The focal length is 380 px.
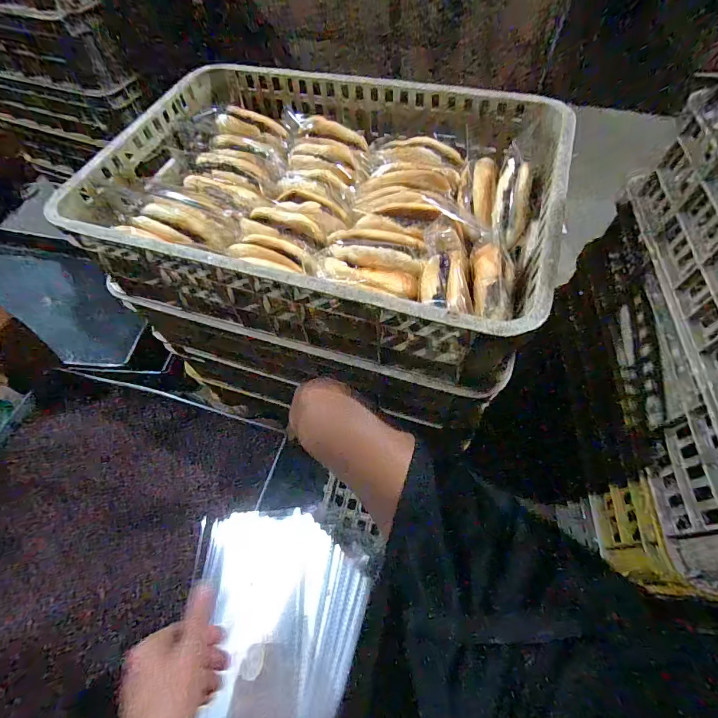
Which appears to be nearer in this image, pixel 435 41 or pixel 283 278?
pixel 283 278

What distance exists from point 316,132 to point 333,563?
625 millimetres

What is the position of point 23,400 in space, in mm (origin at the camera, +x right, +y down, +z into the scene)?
(-554, 69, 627)

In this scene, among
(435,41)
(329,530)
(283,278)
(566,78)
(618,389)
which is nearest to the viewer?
(283,278)

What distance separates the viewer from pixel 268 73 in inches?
24.55

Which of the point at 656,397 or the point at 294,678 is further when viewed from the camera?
the point at 656,397

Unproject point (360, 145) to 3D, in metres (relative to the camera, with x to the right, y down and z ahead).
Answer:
(0.002, -0.336, 0.597)

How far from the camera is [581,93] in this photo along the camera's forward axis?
713mm

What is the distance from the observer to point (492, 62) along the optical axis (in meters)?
0.876

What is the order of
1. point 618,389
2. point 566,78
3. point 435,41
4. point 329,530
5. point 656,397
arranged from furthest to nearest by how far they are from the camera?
1. point 435,41
2. point 566,78
3. point 618,389
4. point 656,397
5. point 329,530

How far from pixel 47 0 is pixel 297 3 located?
502 mm

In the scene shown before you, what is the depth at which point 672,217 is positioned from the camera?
1.731 feet

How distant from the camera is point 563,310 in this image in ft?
2.408

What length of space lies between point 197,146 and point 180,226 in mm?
218

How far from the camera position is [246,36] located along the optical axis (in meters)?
0.922

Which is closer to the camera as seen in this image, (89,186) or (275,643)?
(275,643)

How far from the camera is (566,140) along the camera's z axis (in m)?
0.486

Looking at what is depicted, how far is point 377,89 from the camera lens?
1.946 ft

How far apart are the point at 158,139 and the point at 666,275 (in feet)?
2.521

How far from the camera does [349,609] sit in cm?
44.5

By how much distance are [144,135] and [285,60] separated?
0.605 meters

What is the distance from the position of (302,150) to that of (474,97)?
0.870ft

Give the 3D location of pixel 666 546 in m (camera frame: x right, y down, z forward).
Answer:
(0.388, 0.236, 0.480)
